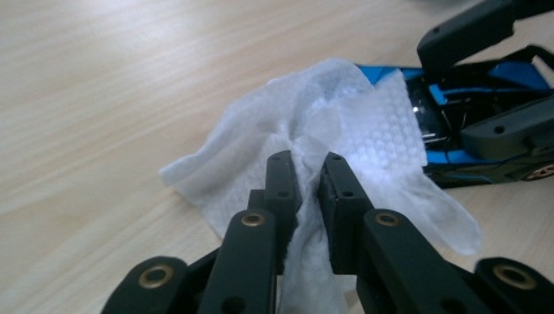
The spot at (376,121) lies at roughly 98 mm from the camera.
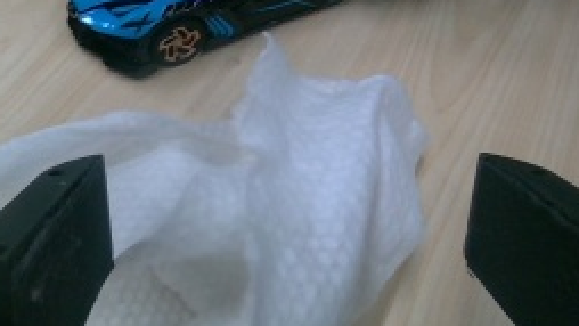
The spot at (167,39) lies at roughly 180 mm from the camera.
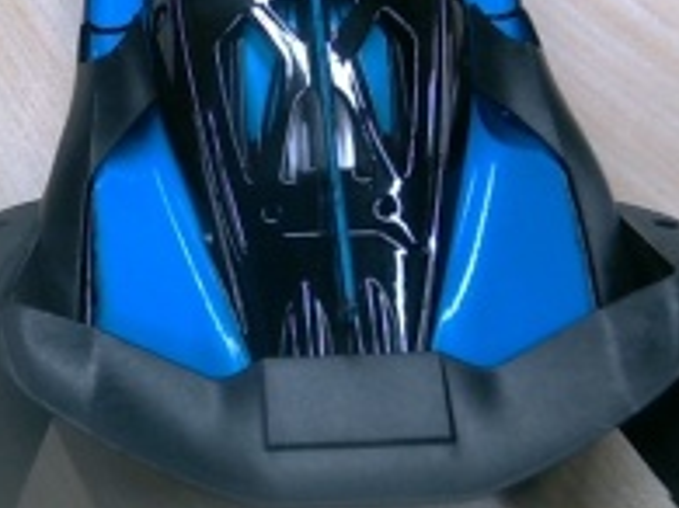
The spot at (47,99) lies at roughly 121 mm from the camera.
